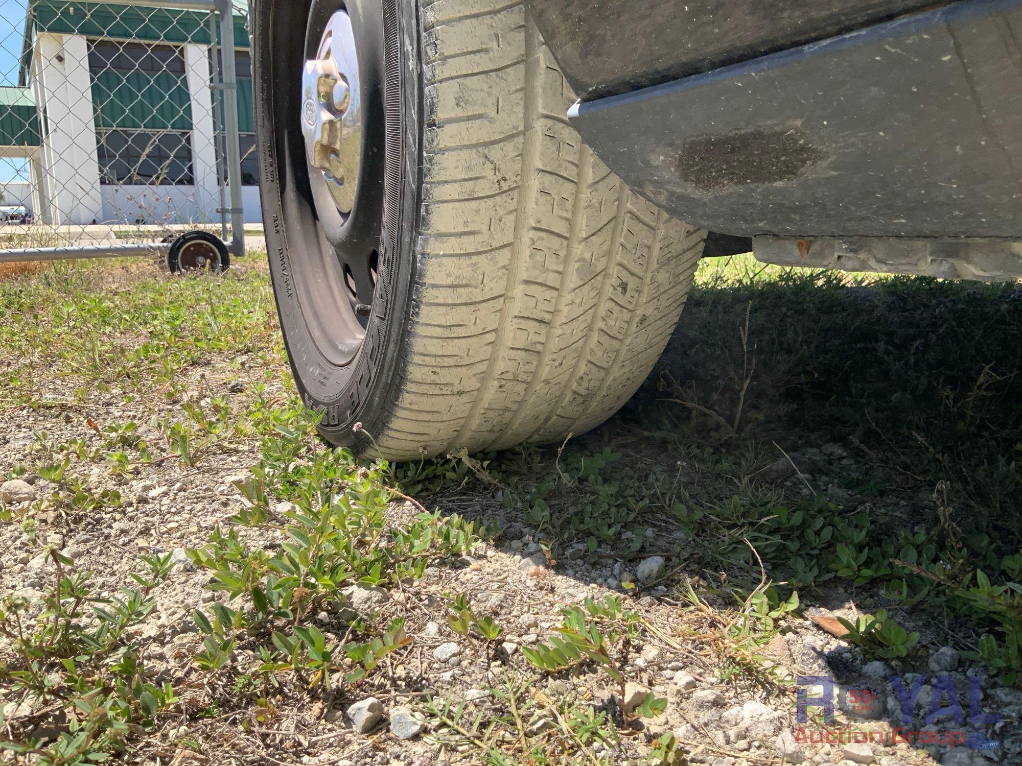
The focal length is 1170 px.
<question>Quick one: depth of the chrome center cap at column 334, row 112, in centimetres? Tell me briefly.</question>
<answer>106.0 cm, roughly.</answer>
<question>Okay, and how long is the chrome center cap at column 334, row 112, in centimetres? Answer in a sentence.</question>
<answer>It comes to about 18.0 cm.</answer>
